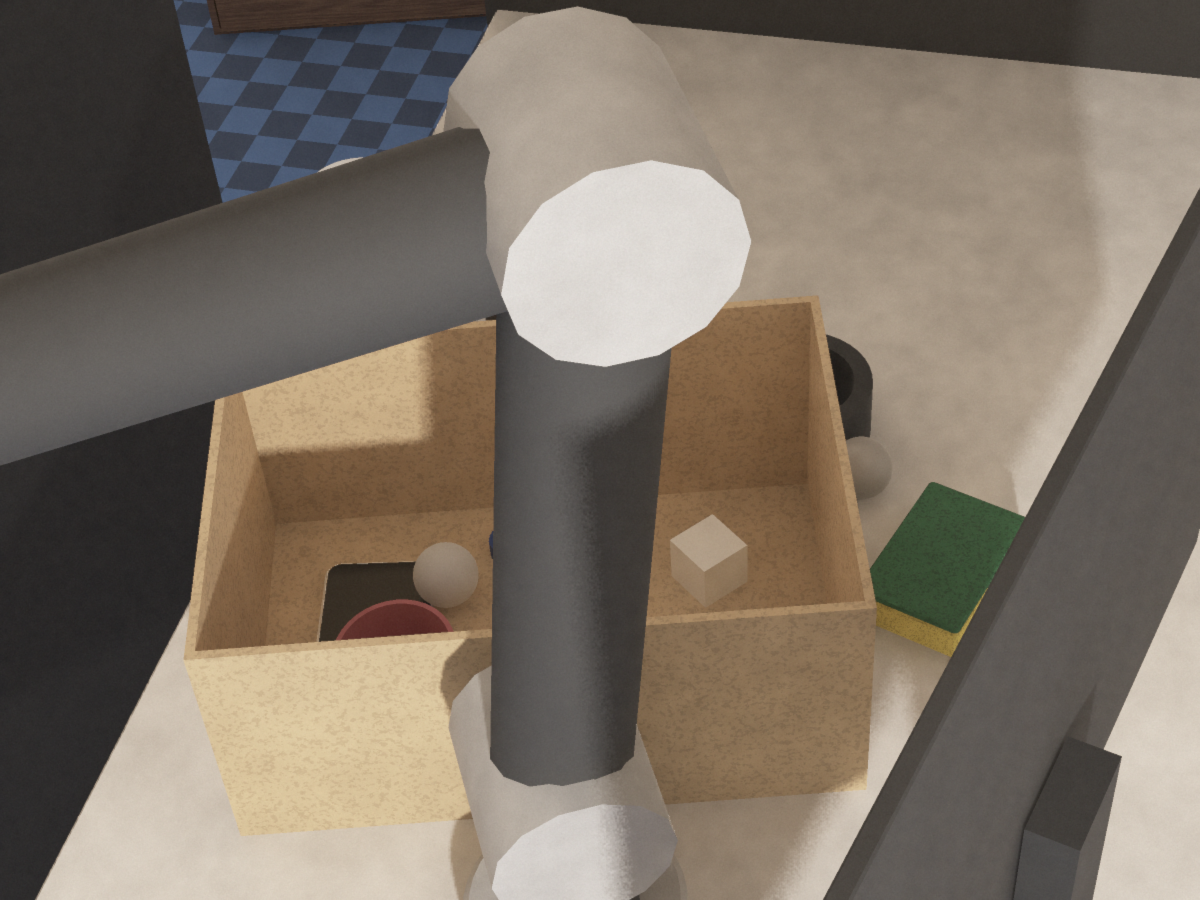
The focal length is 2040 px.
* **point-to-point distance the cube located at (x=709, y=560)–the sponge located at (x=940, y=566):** 0.15 m
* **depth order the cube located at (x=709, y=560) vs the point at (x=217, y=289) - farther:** The cube located at (x=709, y=560)
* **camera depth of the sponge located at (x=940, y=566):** 1.32 m
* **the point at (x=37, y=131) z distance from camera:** 1.75 m
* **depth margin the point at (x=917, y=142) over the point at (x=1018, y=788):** 0.84 m
